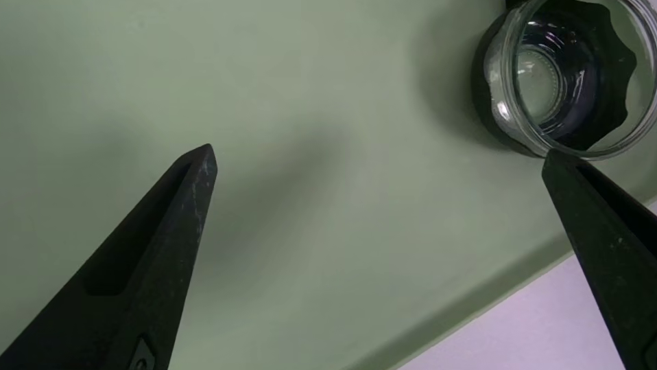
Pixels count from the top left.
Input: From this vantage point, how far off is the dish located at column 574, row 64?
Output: 21.4 cm
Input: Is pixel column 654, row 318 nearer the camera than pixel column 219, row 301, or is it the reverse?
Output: pixel column 654, row 318
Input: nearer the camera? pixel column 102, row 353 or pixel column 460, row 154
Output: pixel column 102, row 353
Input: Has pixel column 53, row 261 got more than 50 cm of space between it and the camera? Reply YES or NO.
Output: NO
